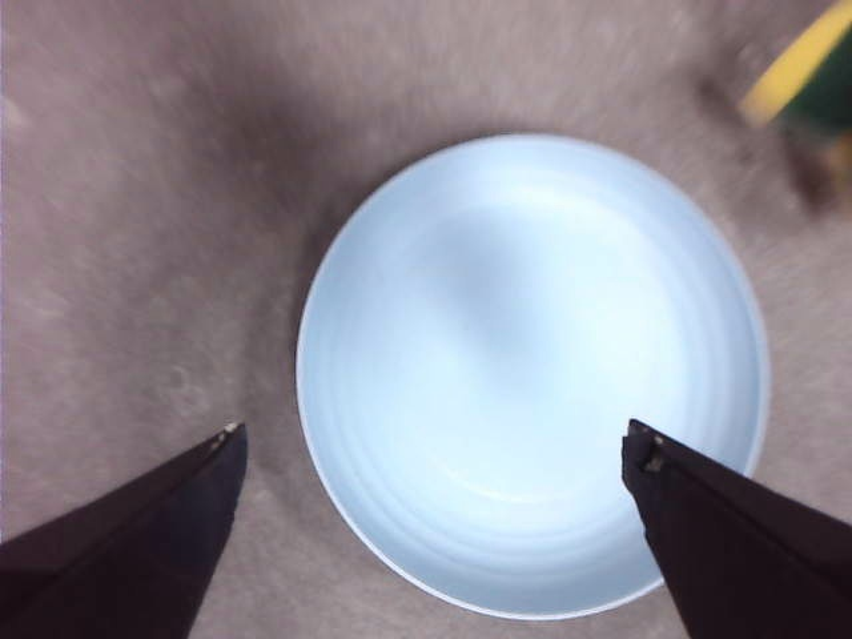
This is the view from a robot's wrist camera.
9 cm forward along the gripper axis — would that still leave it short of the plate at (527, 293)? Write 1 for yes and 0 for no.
1
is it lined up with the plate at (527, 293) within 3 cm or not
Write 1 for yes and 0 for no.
0
